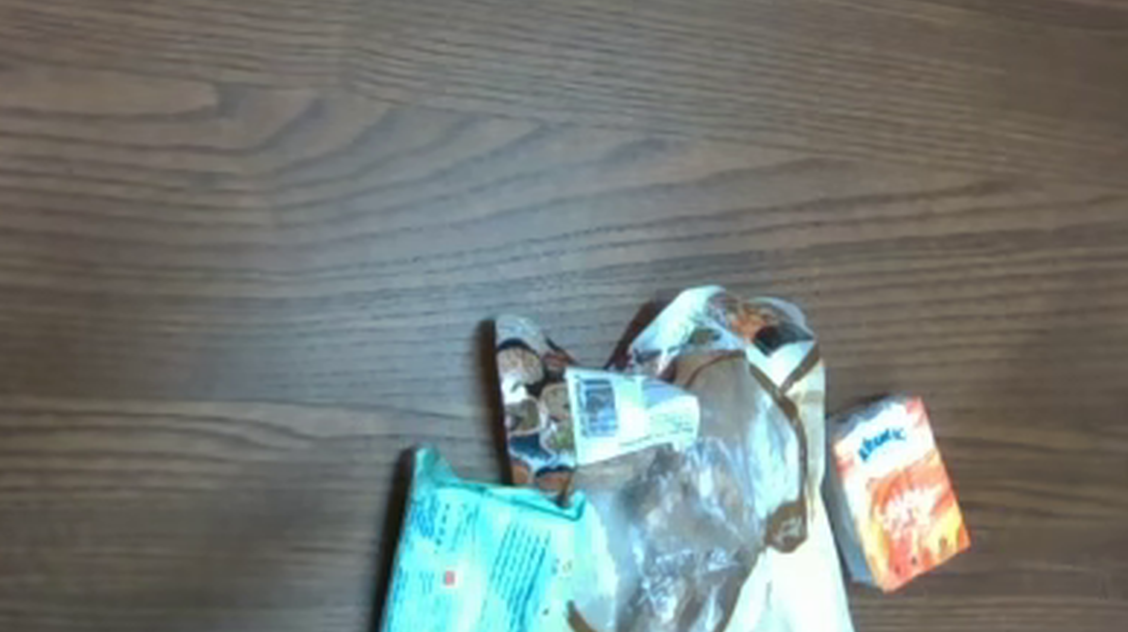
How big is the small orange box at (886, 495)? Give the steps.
Real size: about 7.7 cm
Endpoints: (857, 412), (915, 573)
Size in the image = sqrt((915 - 857)^2 + (573 - 412)^2) = 171 px
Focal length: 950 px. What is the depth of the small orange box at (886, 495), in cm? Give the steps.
Distance from the camera = focal length * real size / size in the image = 950 * 7.7 / 171 = 42.8 cm
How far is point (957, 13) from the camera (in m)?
0.457
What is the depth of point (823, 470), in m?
0.409
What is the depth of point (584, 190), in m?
0.403
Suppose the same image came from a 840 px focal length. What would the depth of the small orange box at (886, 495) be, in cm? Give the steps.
Distance from the camera = focal length * real size / size in the image = 840 * 7.7 / 171 = 37.8 cm
